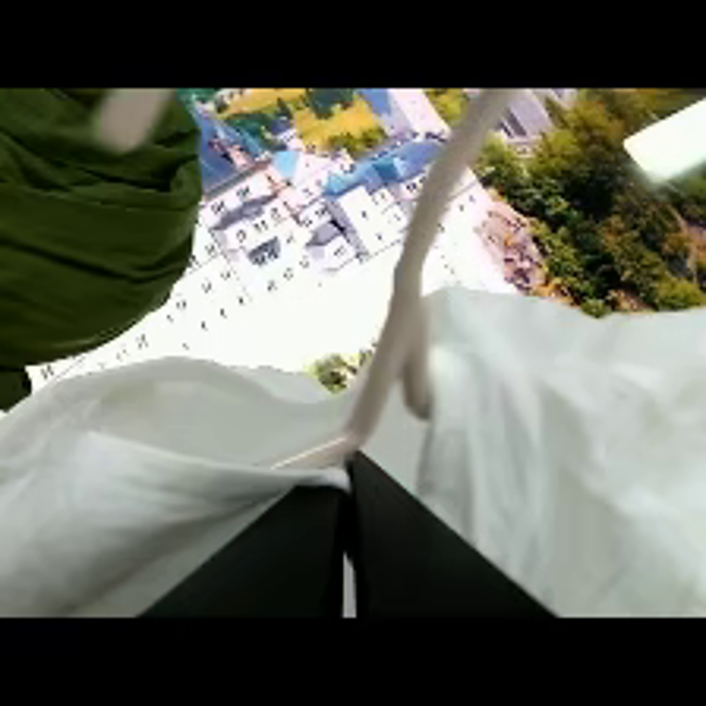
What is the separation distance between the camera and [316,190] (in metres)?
0.682

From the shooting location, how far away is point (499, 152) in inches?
27.40

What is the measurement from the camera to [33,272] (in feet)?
1.898

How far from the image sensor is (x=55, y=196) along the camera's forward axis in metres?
0.580

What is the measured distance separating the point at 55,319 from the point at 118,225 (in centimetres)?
8.8

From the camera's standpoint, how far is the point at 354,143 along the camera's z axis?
70.1 centimetres

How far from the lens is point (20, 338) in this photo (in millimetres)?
590

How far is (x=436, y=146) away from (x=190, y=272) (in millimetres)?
256

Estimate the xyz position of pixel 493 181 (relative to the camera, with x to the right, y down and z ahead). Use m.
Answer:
(0.148, -0.166, 0.685)

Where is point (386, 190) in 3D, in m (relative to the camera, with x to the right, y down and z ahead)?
(0.051, -0.157, 0.684)

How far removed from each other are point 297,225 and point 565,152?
0.258 m

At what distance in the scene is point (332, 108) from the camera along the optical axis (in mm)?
714

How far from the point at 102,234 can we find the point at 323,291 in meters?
0.185

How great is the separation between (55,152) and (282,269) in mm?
212

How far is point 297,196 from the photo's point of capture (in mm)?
679

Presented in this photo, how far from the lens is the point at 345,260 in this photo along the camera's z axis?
658 millimetres

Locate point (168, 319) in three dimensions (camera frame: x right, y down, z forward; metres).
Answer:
(-0.134, -0.037, 0.631)

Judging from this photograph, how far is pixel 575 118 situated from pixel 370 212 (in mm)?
222
